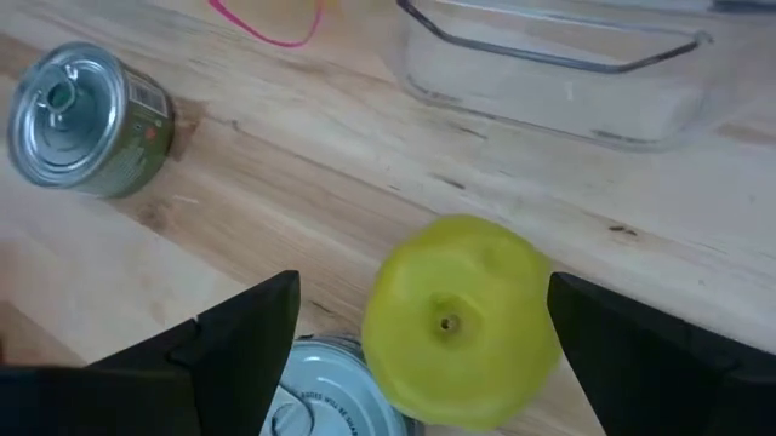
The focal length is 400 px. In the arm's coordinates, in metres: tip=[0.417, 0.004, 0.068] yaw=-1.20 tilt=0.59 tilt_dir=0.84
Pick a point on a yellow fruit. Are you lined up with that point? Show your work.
Yellow fruit: at (462, 349)
Going straight down, the gripper lands at: (436, 286)
Error right in the picture: about 0.008 m
Error up in the picture: about -0.019 m
Picture right, in the arm's axes = (cos(yaw), sin(yaw)) = (cos(-1.20), sin(-1.20)) = (0.362, -0.932)
Picture up, in the arm's axes = (-sin(yaw), cos(yaw)) = (0.932, 0.362)
Move = error right * picture right + error up * picture up = 0.008 * (0.362, -0.932) + (-0.019) * (0.932, 0.362) = (-0.015, -0.014) m
New position = tip + move = (0.417, 0.004) + (-0.015, -0.014) = (0.402, -0.010) m
Distance to move = sqrt((-0.015)^2 + (-0.014)^2) = 0.021 m
Lined up (within 0.02 m)? 0.021 >= 0.02, so no
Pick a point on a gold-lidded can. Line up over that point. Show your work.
Gold-lidded can: at (90, 122)
Going straight down, the gripper lands at: (436, 286)
Error right in the picture: about -0.195 m
Error up in the picture: about 0.087 m
Picture right, in the arm's axes = (cos(yaw), sin(yaw)) = (cos(-1.20), sin(-1.20)) = (0.362, -0.932)
Picture up, in the arm's axes = (-sin(yaw), cos(yaw)) = (0.932, 0.362)
Move = error right * picture right + error up * picture up = -0.195 * (0.362, -0.932) + 0.087 * (0.932, 0.362) = (0.010, 0.213) m
New position = tip + move = (0.417, 0.004) + (0.010, 0.213) = (0.427, 0.217) m
Distance to move = sqrt(0.010^2 + 0.213^2) = 0.213 m
Already lined up (within 0.02 m)? 0.213 >= 0.02, so no
